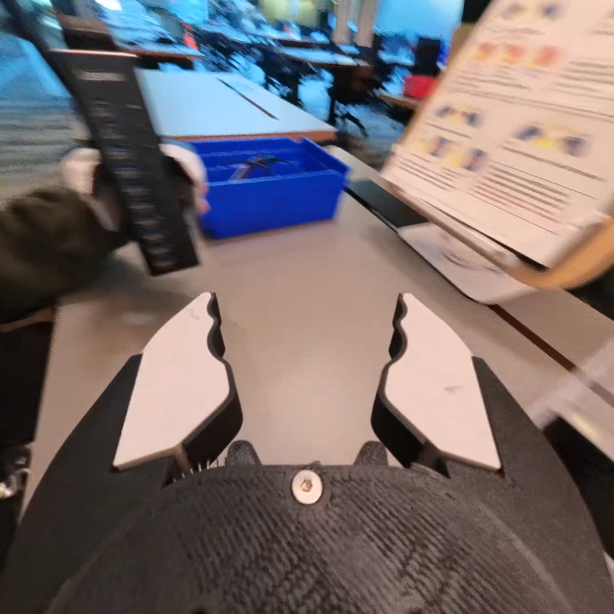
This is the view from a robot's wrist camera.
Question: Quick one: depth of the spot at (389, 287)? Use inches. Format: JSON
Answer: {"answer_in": 16.8}

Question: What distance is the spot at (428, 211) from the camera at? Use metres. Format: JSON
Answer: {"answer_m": 0.397}

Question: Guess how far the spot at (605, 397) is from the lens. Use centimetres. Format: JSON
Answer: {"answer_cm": 31.8}

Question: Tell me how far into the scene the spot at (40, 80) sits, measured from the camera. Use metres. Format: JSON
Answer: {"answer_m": 3.749}

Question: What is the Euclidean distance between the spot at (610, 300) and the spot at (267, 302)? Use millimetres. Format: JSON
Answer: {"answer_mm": 2168}

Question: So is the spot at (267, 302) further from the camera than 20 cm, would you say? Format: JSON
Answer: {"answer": true}

